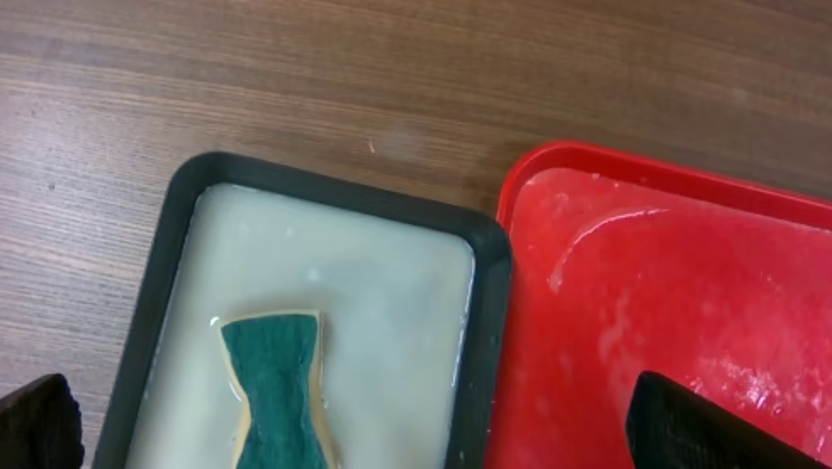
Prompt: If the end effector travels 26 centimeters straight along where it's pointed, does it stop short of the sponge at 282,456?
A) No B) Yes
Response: A

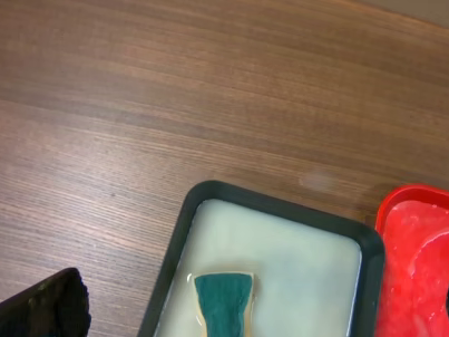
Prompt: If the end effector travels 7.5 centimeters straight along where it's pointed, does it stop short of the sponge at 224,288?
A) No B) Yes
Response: B

